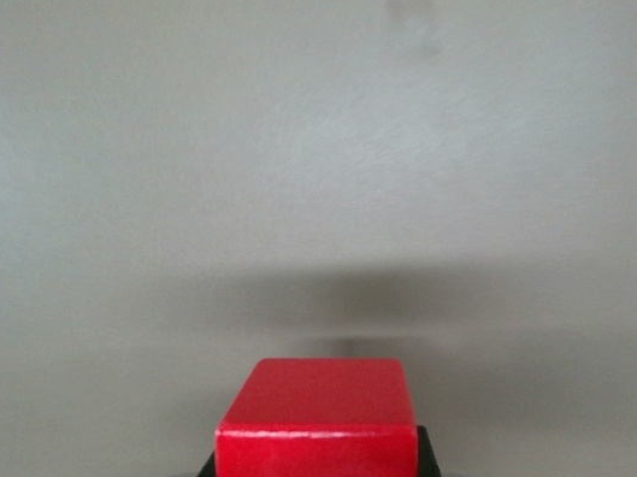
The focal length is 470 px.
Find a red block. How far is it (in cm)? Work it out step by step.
Pixel: (318, 446)
Edge pixels: (216, 458), (417, 458)
Apparent size = 417 - 216 = 201 px
True size ≈ 4.8 cm
Distance from the camera = focal length * true size / apparent size = 470 * 4.8 / 201 = 11.2 cm
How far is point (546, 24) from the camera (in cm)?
21.7
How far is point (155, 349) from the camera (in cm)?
24.6
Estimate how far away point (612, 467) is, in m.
0.24
